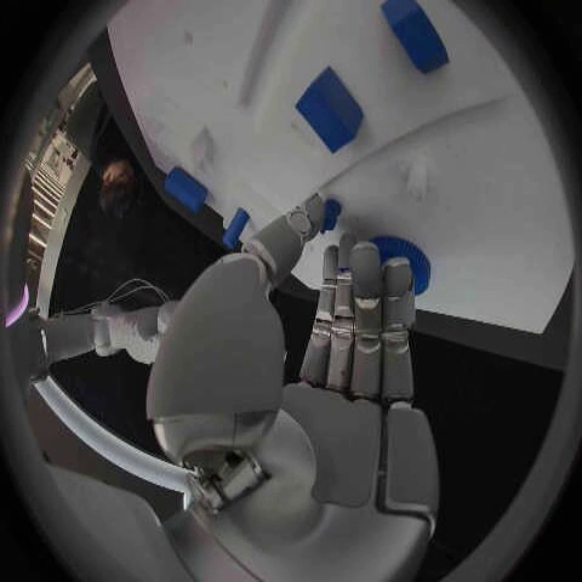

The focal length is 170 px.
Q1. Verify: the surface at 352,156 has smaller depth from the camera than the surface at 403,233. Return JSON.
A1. {"estimate": true}

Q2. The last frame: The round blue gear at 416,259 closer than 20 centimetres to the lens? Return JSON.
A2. {"estimate": true}

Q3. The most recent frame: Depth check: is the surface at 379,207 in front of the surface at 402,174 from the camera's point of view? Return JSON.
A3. {"estimate": false}

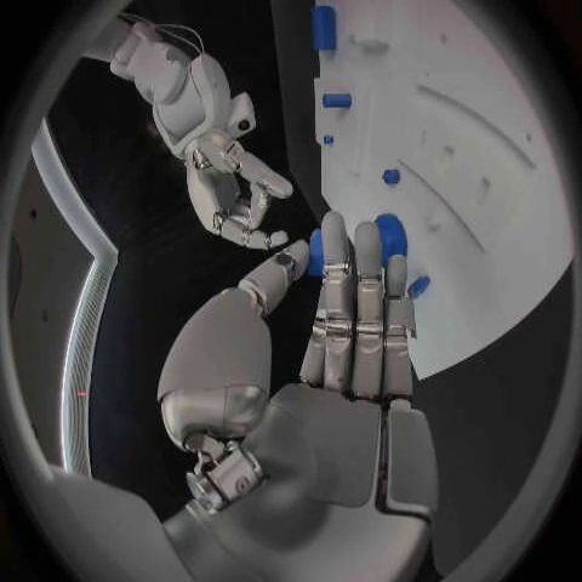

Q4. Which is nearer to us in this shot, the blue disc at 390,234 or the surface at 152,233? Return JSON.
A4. {"estimate": "blue disc at 390,234"}

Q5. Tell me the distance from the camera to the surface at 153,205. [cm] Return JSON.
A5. {"estimate_cm": 106.0}

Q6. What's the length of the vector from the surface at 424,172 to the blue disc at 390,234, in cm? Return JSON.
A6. {"estimate_cm": 7.1}

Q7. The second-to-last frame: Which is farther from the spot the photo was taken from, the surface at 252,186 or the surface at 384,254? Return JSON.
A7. {"estimate": "surface at 252,186"}

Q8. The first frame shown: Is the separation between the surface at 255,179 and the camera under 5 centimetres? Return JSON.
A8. {"estimate": false}

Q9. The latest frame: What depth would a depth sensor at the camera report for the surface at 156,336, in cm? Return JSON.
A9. {"estimate_cm": 72.9}

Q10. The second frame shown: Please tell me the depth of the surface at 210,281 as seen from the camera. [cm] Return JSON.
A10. {"estimate_cm": 85.5}

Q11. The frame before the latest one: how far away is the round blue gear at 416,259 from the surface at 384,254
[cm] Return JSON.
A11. {"estimate_cm": 2.5}

